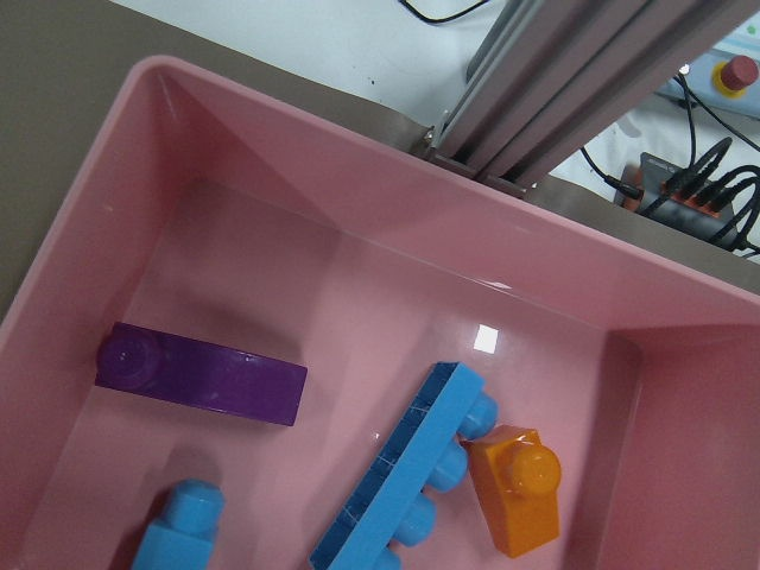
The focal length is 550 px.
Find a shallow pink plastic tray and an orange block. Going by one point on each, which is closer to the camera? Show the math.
Shallow pink plastic tray: pixel (230, 219), depth ≈ 31.9 cm
Orange block: pixel (515, 472), depth ≈ 26.7 cm
Compare the depths: 26.7 < 31.9
Answer: orange block
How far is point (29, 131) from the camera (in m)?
0.309
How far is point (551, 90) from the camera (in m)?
0.244
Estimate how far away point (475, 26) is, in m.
0.512
